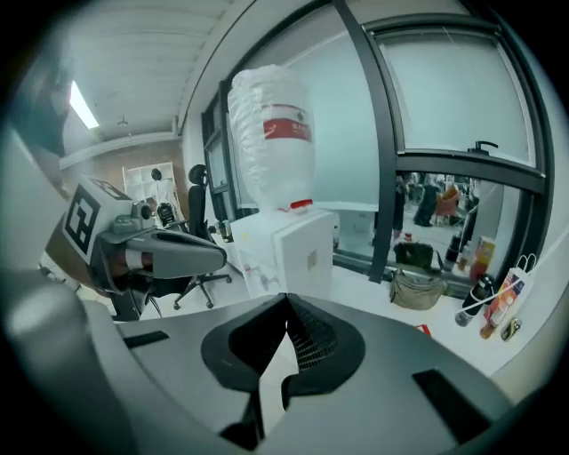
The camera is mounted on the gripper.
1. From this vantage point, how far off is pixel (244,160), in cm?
37.6cm
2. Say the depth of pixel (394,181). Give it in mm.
512mm
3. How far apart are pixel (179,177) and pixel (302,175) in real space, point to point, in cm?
358.2cm
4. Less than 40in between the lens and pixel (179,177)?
No
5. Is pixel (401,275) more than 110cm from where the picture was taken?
No
